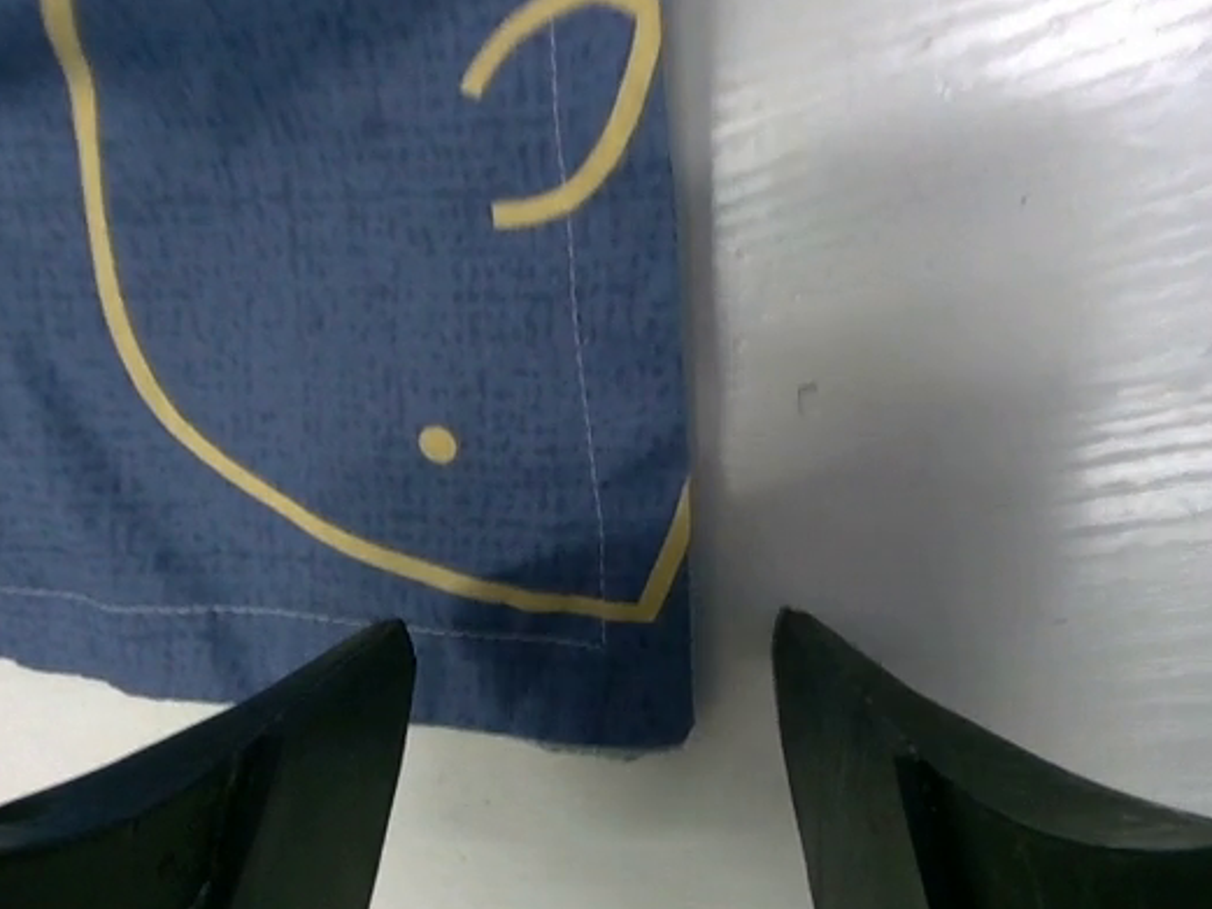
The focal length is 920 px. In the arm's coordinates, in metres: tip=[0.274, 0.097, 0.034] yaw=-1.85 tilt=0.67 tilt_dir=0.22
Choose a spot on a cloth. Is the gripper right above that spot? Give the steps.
Cloth: at (277, 256)
Going straight down, the gripper lands at: (599, 631)
Error right in the image ≈ -0.056 m
Error up in the image ≈ 0.060 m
Image right, in the arm's axes = (cos(yaw), sin(yaw)) = (cos(-1.85), sin(-1.85)) = (-0.276, -0.961)
Image up, in the arm's axes = (-sin(yaw), cos(yaw)) = (0.961, -0.276)
Move = error right × image right + error up × image up = -0.056 × (-0.276, -0.961) + 0.060 × (0.961, -0.276) = (0.073, 0.037) m
Goal = tip + move = (0.274, 0.097) + (0.073, 0.037) = (0.347, 0.134) m
Distance to move = √(0.073² + 0.037²) = 0.082 m
Lined up (within 0.02 m)? 0.082 ≥ 0.02, so no
